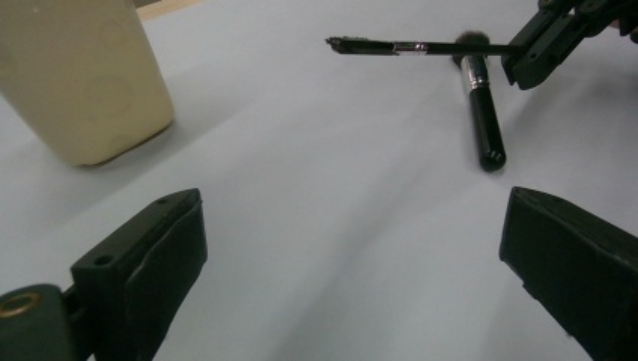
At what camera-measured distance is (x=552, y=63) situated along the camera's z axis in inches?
7.59

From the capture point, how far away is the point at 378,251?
0.592 ft

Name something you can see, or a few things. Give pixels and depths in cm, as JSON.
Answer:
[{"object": "thicker black brush", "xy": [482, 113], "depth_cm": 24.0}]

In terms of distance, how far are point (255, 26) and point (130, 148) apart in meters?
0.210

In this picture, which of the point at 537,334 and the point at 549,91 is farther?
the point at 549,91

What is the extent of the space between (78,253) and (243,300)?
9.8cm

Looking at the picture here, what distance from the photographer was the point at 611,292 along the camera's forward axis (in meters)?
0.062

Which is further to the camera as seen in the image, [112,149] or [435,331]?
[112,149]

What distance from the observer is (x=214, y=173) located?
0.219 meters

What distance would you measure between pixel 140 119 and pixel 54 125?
4.7 cm

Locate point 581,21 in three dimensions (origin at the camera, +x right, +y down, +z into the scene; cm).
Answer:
(14.8, -9.0, 18.3)

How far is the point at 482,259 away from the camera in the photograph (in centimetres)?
17.7

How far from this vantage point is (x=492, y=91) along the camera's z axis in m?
0.283

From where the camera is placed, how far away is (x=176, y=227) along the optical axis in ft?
0.254

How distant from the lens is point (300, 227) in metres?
0.191

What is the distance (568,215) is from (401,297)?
0.341ft

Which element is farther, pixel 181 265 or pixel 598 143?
pixel 598 143

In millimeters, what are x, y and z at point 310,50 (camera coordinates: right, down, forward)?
(-9, -132, 330)
